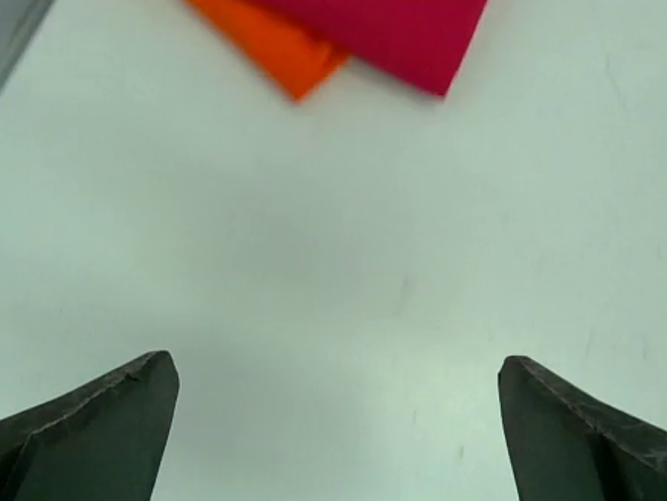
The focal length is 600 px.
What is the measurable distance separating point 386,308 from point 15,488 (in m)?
0.259

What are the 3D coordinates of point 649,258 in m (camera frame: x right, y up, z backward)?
(0.184, -0.004, -0.337)

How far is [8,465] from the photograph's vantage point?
0.081 m

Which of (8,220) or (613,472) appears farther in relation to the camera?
(8,220)

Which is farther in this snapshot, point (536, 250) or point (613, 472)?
point (536, 250)

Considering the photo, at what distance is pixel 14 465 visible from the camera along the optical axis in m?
0.082

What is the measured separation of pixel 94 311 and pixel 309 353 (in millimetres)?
120

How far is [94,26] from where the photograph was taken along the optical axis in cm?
36.5

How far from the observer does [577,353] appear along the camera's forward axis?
0.325m

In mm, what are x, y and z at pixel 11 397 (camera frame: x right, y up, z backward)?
(-173, -79, -318)

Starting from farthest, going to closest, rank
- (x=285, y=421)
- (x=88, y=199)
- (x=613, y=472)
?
1. (x=88, y=199)
2. (x=285, y=421)
3. (x=613, y=472)

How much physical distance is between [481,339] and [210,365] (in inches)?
5.91

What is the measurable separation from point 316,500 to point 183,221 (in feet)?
0.557

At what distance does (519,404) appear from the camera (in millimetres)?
128

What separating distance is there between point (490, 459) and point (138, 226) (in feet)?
0.768

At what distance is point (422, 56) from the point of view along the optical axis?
33.6 centimetres

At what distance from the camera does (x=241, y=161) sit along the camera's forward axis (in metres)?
0.348

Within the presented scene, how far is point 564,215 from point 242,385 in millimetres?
207

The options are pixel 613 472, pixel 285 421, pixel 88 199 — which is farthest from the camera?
pixel 88 199

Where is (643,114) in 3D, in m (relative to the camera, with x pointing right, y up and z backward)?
(0.187, 0.082, -0.357)

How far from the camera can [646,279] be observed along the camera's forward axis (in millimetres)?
335

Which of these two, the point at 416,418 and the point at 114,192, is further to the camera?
the point at 114,192

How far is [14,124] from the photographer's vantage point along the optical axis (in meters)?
0.352
